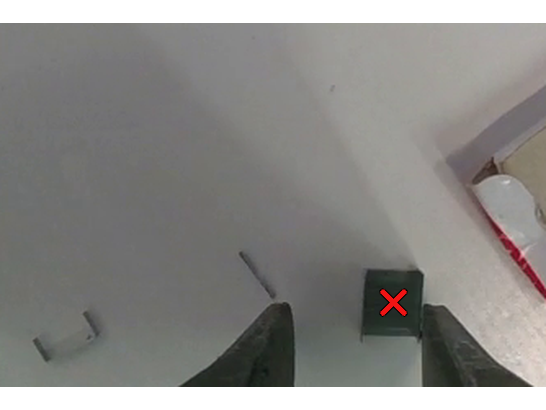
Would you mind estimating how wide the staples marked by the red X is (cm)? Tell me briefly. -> Something like 1.3 cm.
